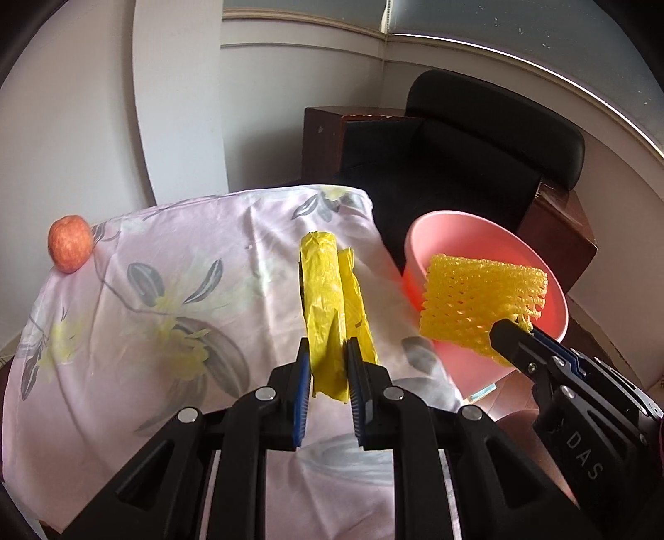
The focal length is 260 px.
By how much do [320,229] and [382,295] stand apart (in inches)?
4.99

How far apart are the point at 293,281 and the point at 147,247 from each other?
8.09 inches

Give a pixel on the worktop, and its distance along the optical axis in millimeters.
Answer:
(124,332), 188 millimeters

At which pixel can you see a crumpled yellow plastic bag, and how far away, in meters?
(327, 299), 0.119 meters

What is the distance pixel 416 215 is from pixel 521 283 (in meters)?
0.546

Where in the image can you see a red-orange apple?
(70, 243)

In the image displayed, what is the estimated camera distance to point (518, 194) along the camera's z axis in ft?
2.306

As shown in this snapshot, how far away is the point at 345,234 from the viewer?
310 millimetres

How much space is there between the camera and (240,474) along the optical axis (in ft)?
0.149

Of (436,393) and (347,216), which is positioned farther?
(347,216)

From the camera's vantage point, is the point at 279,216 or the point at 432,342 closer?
the point at 432,342

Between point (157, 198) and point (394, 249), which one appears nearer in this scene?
point (394, 249)

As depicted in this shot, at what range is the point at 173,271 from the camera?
0.248 m

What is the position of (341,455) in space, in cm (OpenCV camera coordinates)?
(0.8, 11.6, 14.3)

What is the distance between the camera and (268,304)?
0.232m

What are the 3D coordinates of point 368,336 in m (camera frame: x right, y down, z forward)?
(0.021, 0.030, 0.136)

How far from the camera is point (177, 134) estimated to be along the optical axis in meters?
0.594

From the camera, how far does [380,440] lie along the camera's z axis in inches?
2.60

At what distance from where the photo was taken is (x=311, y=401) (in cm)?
17.2

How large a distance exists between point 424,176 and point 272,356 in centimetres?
86.2
